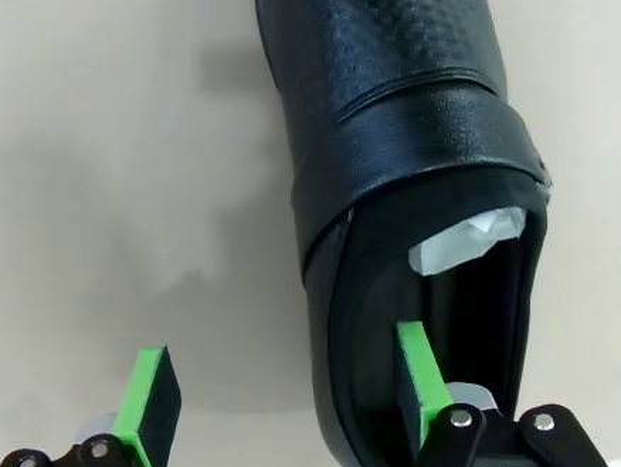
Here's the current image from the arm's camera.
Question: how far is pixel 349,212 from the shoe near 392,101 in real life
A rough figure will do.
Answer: Approximately 3 cm

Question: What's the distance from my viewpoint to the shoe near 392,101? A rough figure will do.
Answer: Approximately 13 cm

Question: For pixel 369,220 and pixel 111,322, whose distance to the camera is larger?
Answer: Pixel 111,322

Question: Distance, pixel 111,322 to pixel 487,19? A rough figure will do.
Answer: Approximately 19 cm

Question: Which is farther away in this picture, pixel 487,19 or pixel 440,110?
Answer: Pixel 487,19

